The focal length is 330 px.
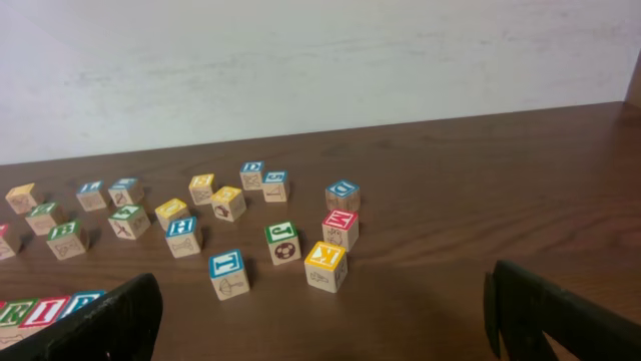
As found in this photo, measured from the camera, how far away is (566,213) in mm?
355

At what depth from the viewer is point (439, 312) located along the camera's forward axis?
27.0 cm

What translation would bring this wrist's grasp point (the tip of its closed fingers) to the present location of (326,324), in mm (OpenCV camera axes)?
(7, 87, 178)

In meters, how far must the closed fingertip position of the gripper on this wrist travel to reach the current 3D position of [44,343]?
0.062

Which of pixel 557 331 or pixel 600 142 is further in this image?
pixel 600 142

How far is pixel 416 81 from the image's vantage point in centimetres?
57.6

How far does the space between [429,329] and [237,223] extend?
248 mm

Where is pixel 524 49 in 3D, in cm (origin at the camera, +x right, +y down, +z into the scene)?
(35.2, -22.0, 54.8)

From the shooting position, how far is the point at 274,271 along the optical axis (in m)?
0.330

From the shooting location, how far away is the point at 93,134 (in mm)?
624

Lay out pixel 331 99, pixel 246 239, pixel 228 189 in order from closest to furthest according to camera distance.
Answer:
pixel 246 239 → pixel 228 189 → pixel 331 99

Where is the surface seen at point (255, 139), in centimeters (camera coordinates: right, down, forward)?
(-11.7, -7.4, 62.2)

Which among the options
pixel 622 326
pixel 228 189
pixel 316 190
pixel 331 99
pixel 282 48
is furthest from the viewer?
pixel 331 99

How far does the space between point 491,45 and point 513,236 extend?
36.6 cm

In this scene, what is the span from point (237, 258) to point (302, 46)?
384 mm

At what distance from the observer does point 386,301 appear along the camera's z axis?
28.5 centimetres

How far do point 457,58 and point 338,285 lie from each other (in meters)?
0.457

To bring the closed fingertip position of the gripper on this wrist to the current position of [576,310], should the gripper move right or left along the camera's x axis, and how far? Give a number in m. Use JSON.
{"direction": "right", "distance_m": 0.051}

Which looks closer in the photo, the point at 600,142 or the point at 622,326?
the point at 622,326

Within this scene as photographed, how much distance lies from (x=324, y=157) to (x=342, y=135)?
0.086 m

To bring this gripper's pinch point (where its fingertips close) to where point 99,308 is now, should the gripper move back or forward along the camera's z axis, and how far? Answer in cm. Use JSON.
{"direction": "back", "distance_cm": 2.3}

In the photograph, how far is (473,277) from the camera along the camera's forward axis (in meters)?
0.297

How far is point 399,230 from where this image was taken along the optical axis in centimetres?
36.1

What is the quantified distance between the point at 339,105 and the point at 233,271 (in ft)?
1.283

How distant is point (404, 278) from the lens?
0.305 m

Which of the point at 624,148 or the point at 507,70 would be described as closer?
the point at 624,148

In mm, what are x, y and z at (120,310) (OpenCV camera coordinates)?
(-46, 31, 76)
